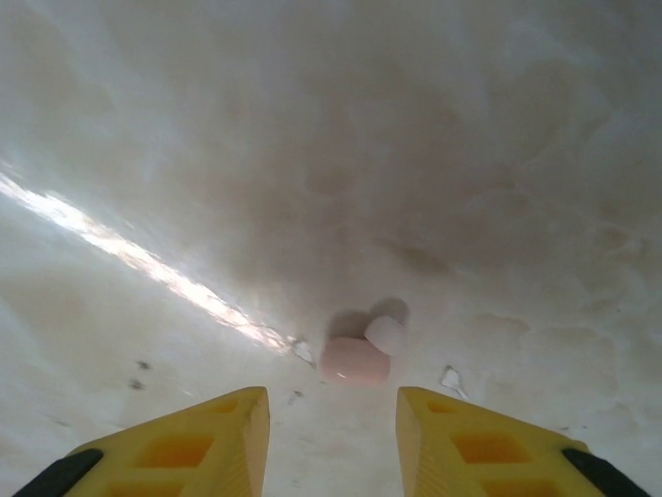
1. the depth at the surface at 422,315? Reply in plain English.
It's about 12.9 cm away.
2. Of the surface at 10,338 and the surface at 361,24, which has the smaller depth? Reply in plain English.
It's the surface at 361,24.
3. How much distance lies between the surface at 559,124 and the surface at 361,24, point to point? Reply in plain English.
~6.0 cm
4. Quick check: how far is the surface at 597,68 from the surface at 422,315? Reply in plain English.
Roughly 8.3 cm.
